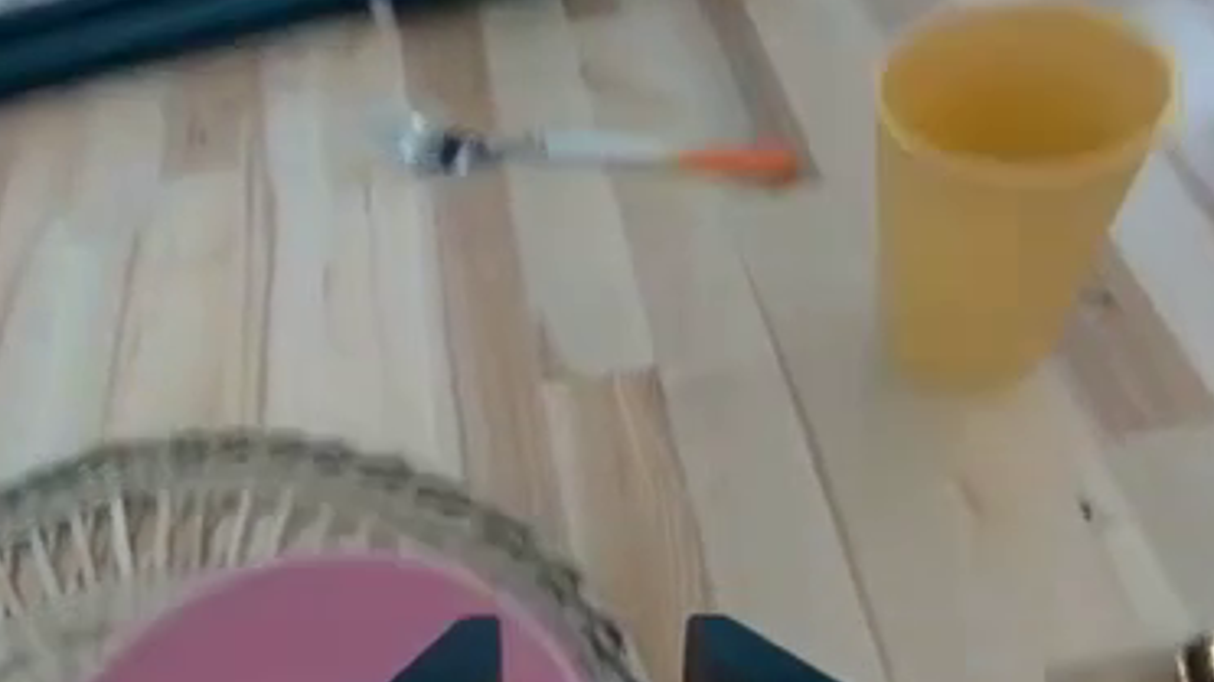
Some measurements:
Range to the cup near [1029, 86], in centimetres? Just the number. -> 31.9
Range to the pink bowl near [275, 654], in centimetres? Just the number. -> 29.6
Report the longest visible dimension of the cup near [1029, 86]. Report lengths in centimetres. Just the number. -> 11.5
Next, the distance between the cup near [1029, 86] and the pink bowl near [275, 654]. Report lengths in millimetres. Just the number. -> 281
